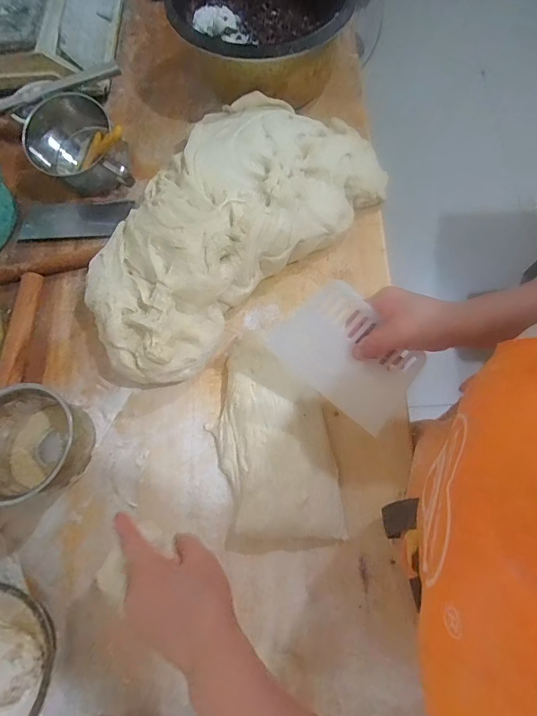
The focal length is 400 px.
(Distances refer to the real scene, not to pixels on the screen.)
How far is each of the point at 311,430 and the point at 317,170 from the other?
390mm

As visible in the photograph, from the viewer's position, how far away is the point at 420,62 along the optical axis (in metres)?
1.371

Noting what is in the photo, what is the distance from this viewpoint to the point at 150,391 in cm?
59.2

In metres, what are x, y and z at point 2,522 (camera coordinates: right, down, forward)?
(-0.327, 0.201, 0.555)

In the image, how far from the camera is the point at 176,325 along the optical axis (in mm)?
529

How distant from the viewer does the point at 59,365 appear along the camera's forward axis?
61.1cm

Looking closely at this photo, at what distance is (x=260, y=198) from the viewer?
0.561m

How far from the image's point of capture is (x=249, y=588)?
1.655 ft

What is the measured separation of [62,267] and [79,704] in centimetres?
55.4

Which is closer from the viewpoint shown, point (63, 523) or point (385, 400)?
point (385, 400)

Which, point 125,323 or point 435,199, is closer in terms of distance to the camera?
point 125,323

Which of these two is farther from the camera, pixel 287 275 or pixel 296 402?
pixel 287 275

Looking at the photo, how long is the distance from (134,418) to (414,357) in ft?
1.265

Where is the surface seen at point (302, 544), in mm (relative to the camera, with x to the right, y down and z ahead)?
(46, 225, 504)

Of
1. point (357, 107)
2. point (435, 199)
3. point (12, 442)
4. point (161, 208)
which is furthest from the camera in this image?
point (435, 199)

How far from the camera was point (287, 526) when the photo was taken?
1.577 ft

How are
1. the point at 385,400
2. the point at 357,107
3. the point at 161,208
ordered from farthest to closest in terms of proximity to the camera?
the point at 357,107, the point at 161,208, the point at 385,400

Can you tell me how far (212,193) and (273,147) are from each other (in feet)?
0.390

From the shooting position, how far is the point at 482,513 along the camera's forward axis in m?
0.244

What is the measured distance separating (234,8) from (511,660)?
3.041 feet

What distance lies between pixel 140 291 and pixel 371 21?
1265mm

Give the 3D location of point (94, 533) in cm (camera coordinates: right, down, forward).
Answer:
(-21.4, 21.7, 54.5)

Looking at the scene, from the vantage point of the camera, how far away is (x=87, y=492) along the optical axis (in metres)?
0.559
